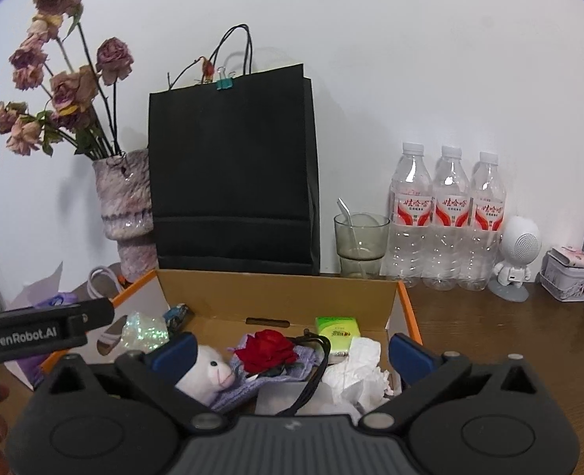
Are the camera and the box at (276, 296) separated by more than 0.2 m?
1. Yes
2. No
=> 1
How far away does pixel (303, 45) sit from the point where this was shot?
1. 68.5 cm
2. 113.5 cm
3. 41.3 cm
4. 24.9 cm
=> 3
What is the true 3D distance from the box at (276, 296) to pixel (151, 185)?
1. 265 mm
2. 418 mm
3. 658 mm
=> 1
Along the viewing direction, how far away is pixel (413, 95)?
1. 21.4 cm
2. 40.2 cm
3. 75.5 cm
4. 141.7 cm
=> 2
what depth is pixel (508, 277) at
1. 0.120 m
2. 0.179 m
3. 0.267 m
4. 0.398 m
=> 4
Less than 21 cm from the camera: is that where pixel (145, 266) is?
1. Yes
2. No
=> 2
